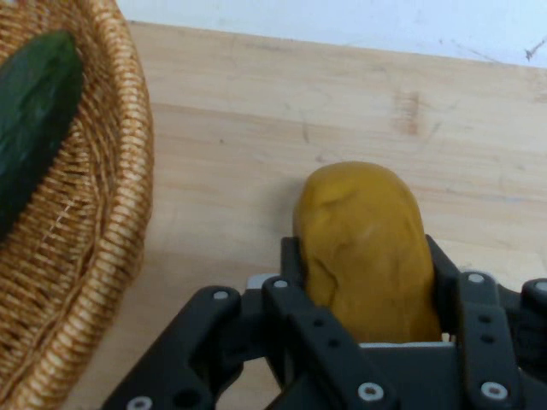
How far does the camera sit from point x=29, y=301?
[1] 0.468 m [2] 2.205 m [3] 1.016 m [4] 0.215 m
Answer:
[4] 0.215 m
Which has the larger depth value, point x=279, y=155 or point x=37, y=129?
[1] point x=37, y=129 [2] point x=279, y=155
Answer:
[2] point x=279, y=155
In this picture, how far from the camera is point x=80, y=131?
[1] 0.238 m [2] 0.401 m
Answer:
[1] 0.238 m
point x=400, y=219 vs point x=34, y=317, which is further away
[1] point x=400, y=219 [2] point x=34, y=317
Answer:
[2] point x=34, y=317
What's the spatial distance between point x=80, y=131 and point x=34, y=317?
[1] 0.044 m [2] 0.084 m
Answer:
[2] 0.084 m
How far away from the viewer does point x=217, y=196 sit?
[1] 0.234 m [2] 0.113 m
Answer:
[1] 0.234 m
